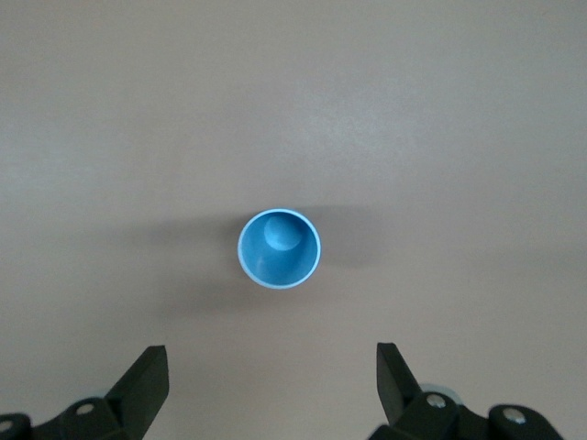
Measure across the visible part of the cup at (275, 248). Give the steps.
Actual size ≈ 8.5 cm
Edge pixels: (238, 248), (320, 248)
Size in pixels = 320 - 238 = 82 px
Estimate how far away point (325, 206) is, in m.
0.438
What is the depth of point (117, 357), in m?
0.471
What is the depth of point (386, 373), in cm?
13.1
